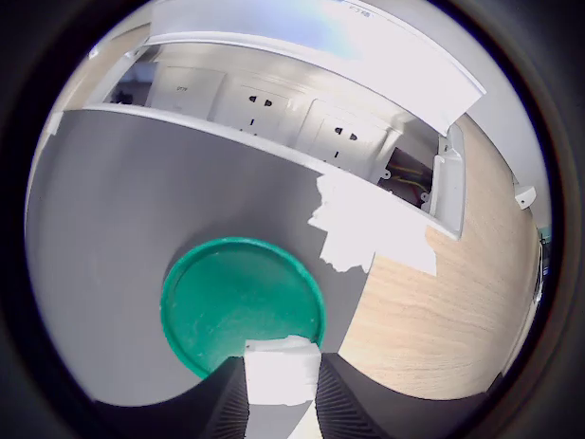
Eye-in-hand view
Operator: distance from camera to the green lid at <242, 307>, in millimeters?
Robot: 124mm.
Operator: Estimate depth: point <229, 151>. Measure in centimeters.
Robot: 13.5cm.
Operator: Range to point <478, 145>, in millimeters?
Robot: 176mm.
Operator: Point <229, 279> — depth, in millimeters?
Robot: 125mm.
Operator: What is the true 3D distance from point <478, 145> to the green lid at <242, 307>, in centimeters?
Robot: 24.2cm.
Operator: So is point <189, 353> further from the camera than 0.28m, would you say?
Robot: No.
